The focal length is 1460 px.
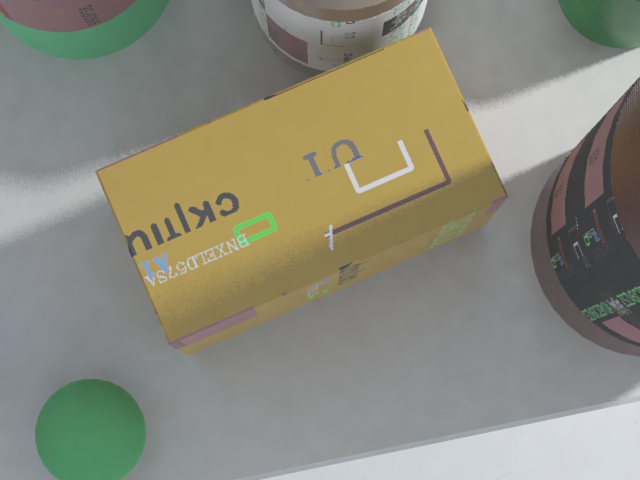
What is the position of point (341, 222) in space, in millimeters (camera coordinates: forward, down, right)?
(483, -6, 7)

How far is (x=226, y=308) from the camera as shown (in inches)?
18.89

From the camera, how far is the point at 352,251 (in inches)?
18.98

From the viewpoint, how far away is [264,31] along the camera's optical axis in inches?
21.69

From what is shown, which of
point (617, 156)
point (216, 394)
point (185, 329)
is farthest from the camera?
point (216, 394)

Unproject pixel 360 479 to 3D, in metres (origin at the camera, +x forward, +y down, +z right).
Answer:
(1.340, 0.220, 0.037)

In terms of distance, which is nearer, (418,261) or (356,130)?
(356,130)

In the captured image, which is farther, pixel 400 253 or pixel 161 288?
pixel 400 253

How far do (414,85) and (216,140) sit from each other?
0.069m

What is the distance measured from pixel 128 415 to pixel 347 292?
9.7cm

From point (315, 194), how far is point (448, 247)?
0.297ft

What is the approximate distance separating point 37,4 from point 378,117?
0.397 ft

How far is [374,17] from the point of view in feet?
1.583

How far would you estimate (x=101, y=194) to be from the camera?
560 mm

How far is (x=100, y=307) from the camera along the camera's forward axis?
55.4 centimetres

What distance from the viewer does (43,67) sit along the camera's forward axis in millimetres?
566

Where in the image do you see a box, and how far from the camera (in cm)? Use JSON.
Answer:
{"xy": [303, 192], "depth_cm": 48.5}

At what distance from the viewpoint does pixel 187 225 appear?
19.02 inches
